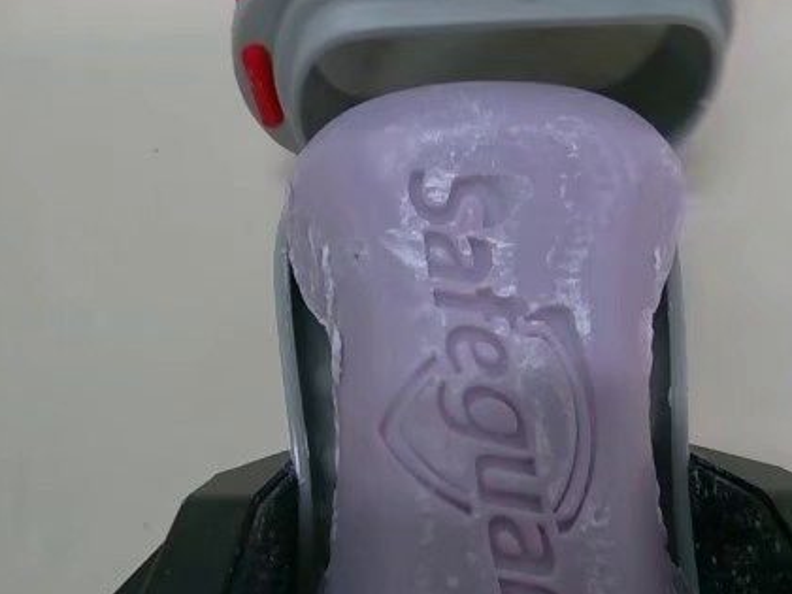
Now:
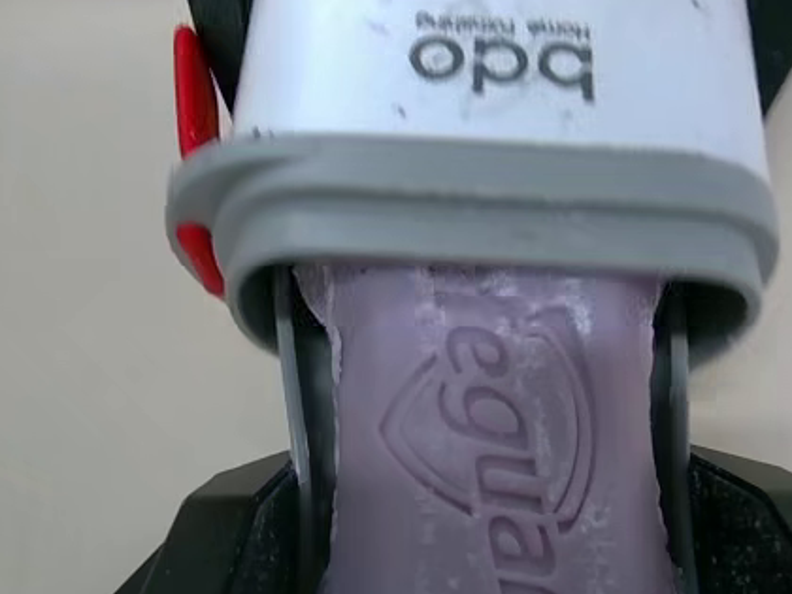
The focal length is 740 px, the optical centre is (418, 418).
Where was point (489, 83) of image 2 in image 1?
out of view
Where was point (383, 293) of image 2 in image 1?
moved
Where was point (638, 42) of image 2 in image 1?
out of view
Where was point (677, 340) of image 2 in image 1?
on the gripper
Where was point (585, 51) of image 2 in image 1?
out of view
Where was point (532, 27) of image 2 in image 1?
out of view
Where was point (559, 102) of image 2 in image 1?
out of view
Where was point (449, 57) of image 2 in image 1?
out of view
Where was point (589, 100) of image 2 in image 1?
out of view
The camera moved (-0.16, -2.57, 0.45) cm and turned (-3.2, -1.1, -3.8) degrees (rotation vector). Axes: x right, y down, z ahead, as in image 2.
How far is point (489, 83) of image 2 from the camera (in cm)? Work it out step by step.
In image 1: out of view, so can't triangulate
Depth ≈ 7.8 cm
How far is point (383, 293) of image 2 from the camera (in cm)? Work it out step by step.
In image 1: it moved, so can't triangulate
Depth ≈ 7.9 cm
